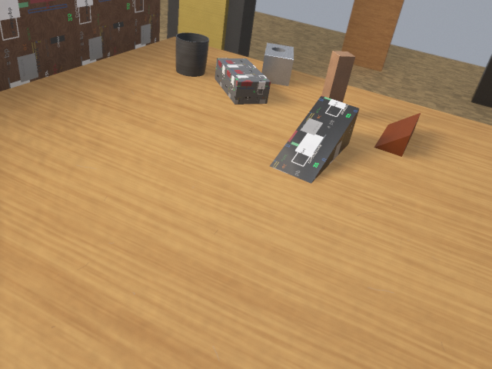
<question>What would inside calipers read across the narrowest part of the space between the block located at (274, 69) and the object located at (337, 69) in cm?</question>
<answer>12.2</answer>
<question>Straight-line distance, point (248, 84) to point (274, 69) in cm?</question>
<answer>13.7</answer>
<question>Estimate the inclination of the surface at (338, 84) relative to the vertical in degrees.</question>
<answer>0</answer>
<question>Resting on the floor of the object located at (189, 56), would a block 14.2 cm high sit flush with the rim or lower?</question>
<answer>No.</answer>
